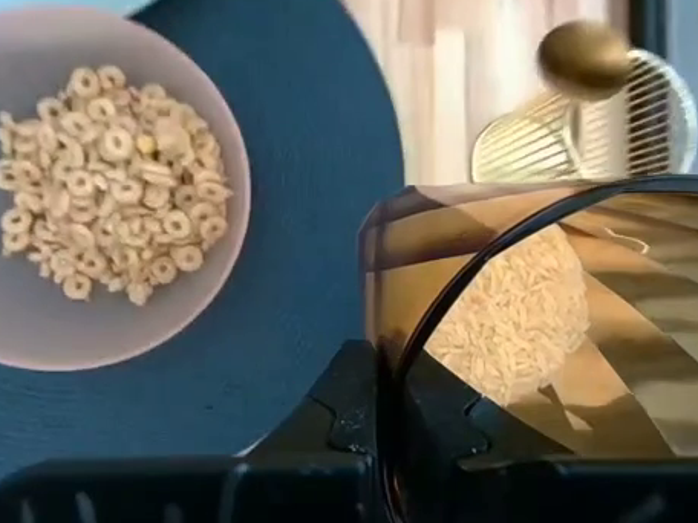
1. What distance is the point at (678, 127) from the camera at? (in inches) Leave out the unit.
15.5
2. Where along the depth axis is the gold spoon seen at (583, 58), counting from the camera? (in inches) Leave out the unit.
8.9
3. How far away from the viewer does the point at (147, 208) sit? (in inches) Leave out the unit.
10.9
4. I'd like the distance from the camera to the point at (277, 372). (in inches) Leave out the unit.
12.5
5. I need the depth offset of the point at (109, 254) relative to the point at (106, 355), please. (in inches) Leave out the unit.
1.8
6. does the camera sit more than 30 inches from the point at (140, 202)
no
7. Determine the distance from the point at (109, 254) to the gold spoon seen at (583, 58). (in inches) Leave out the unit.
10.6
